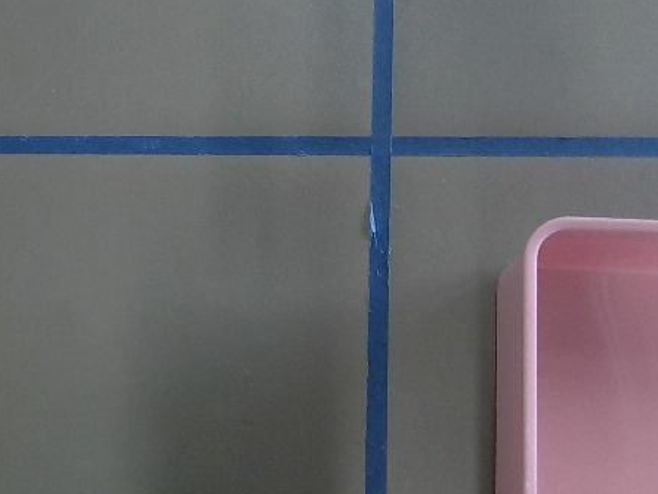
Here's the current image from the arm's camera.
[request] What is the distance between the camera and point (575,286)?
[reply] ~0.332 m
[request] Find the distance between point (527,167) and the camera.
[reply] ~0.340 m
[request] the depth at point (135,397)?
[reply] ~0.341 m
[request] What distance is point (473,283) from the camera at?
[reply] ~0.338 m
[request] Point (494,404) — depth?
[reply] ~0.332 m
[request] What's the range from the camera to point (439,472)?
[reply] ~0.331 m
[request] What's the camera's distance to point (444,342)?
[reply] ~0.336 m
